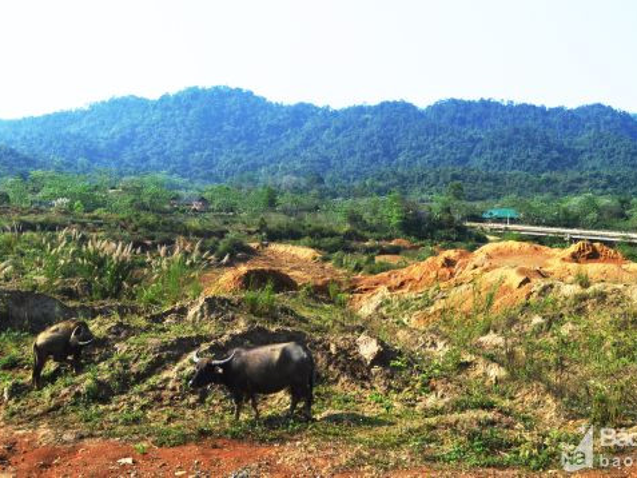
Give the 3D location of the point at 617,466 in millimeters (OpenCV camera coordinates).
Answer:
(3852, 2934, 7966)

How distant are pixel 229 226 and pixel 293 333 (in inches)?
2265

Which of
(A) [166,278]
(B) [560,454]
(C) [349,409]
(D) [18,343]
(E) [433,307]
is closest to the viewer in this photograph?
(B) [560,454]

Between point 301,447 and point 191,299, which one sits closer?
point 301,447

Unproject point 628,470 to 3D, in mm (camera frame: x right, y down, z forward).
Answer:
(3940, 2949, 7860)

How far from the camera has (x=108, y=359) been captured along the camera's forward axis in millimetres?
11862

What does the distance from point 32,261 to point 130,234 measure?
101 feet

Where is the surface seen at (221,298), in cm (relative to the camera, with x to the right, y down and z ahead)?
(-231, 141, 1514)

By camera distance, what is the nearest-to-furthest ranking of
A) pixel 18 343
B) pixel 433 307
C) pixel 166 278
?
pixel 18 343, pixel 166 278, pixel 433 307

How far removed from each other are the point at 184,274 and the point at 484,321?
8.78m

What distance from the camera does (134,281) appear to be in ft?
59.3

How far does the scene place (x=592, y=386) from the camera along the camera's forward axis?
11505 mm

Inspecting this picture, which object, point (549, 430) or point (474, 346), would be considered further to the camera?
point (474, 346)

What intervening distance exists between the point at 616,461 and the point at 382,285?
22.5 meters

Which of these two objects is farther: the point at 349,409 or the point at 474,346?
the point at 474,346

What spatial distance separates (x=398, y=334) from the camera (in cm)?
1741

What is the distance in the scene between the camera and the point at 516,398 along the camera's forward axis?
35.7ft

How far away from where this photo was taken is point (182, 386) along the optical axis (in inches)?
427

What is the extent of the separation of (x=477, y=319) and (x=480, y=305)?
2.81 feet

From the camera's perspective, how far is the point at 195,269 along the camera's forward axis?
65.5 ft

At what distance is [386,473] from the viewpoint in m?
7.83

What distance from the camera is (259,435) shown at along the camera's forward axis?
9199 mm

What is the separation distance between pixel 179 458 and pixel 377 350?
478 cm
